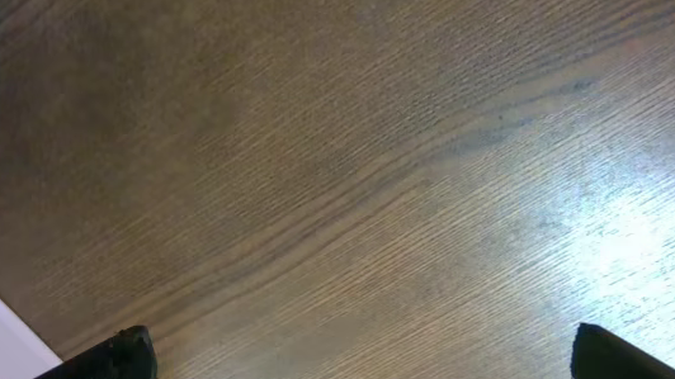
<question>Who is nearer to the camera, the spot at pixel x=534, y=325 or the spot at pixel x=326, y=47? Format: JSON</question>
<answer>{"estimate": "spot at pixel x=326, y=47"}</answer>
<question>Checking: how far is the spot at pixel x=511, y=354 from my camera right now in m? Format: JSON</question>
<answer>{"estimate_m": 0.243}</answer>
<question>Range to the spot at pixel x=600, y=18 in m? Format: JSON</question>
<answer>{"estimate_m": 0.199}</answer>
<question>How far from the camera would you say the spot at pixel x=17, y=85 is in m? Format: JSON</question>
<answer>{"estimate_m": 0.213}</answer>
